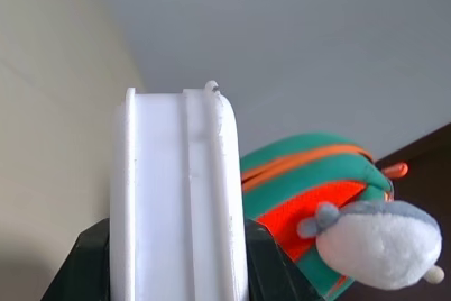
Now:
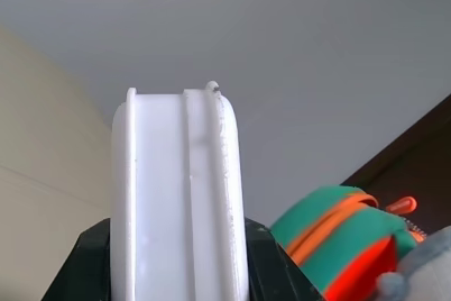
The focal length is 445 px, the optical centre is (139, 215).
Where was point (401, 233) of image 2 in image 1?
moved
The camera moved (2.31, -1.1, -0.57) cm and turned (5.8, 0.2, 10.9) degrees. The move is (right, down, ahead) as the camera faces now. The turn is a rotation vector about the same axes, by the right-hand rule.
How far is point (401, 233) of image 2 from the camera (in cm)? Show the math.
Match in image 1: it moved, so can't triangulate
Estimated depth ≈ 34.1 cm
